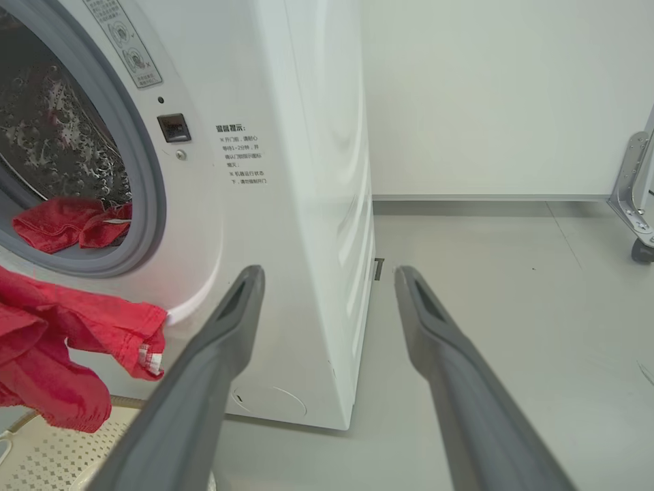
* **line length pixel (253, 194) to the white wall panel seen at (493, 95):** 737 mm
* **distance pixel (203, 95) to pixel (349, 333):** 360 mm
* **nearer item, the white wall panel seen at (493, 95) vs pixel (637, 397):** pixel (637, 397)
